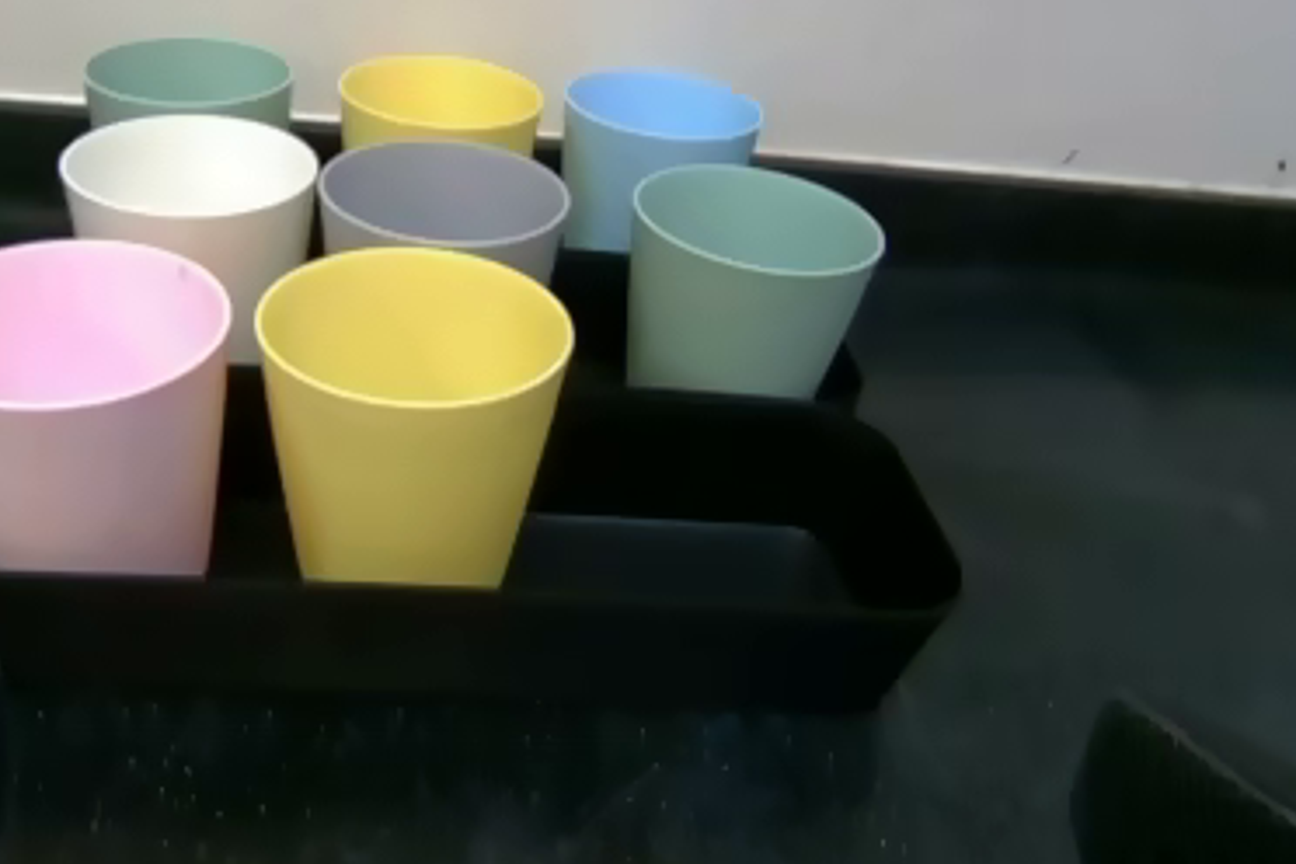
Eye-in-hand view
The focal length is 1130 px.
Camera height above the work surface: 22.2 centimetres
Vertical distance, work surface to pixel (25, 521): 5.6 centimetres
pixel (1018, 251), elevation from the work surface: 1.8 centimetres
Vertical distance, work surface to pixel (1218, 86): 9.7 centimetres
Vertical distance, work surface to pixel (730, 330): 6.6 centimetres
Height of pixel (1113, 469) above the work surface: 0.0 centimetres
